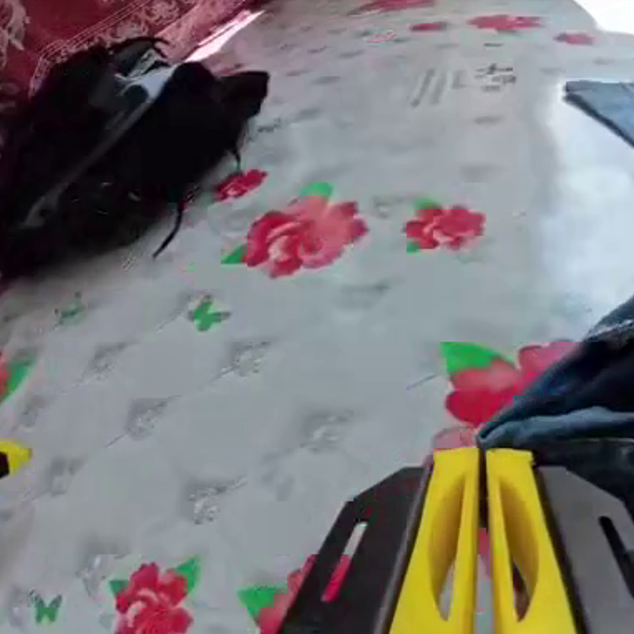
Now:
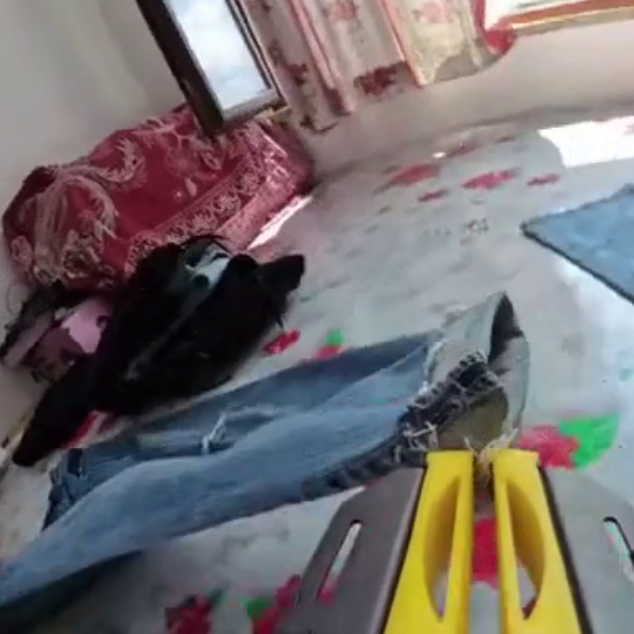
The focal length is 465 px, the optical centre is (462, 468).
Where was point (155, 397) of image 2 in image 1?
[60, 251]
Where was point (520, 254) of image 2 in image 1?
[569, 122]
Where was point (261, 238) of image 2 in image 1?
[202, 52]
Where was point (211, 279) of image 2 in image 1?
[150, 93]
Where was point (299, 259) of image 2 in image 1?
[263, 77]
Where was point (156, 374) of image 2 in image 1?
[64, 220]
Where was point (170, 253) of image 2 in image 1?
[91, 61]
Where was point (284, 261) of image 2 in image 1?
[246, 77]
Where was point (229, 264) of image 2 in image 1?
[174, 76]
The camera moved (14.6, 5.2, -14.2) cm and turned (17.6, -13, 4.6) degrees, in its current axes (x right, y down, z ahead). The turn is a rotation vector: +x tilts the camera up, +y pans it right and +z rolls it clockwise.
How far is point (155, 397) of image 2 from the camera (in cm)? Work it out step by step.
Same point in image 1: (60, 251)
Lens distortion: too large to triangulate
Depth ≈ 79.1 cm
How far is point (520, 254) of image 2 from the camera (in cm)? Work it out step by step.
Same point in image 1: (569, 122)
Lens distortion: too large to triangulate
Depth ≈ 75.2 cm
